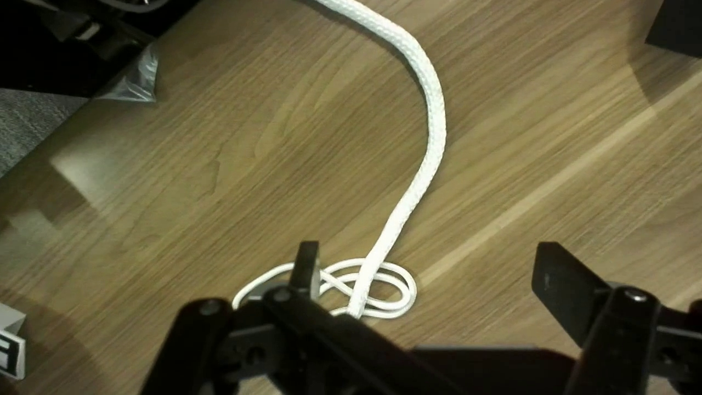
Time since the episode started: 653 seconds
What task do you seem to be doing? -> Probably handling a white rope
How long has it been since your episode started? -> 653 seconds
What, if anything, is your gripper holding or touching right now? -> Your jaws are wide open and don't appear to be gripping anything.
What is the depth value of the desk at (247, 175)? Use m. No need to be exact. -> Roughly 0.33 m.
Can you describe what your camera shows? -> A thick white rope and a looped thin white cord lie on a wood-grain surface, with your open black gripper at the bottom and parts of dark objects at the edges.
